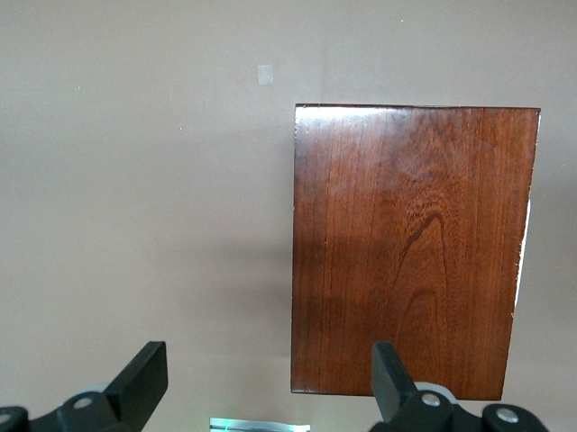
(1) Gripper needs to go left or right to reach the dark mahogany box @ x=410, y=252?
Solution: right
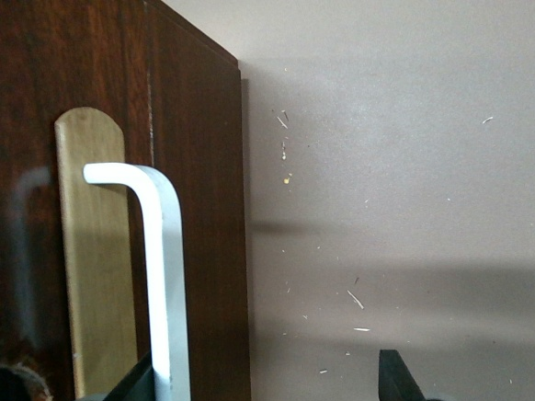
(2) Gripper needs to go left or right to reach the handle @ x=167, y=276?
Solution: left
